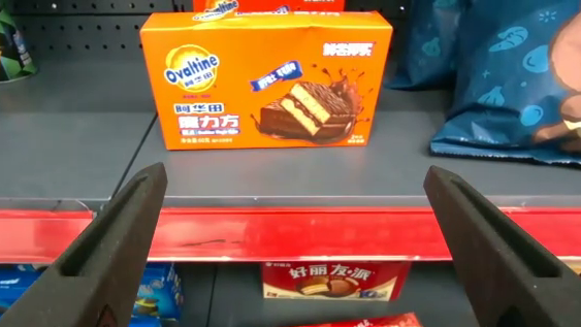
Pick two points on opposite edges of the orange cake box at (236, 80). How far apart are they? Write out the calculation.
Physical span ≈ 20.4 cm
Endpoints: (151, 81), (381, 79)
Span in the image = √((381 - 151)² + (81 - 79)²) = 230 px
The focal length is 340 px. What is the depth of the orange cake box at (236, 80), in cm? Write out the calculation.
Distance = focal length × physical span / span in the image = 340 × 20.4 / 230 = 30.2 cm
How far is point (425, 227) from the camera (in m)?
0.28
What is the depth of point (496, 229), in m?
0.09
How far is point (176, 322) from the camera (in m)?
0.69
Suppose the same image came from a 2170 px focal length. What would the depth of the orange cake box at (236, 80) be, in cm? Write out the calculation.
Distance = focal length × physical span / span in the image = 2170 × 20.4 / 230 = 192.5 cm
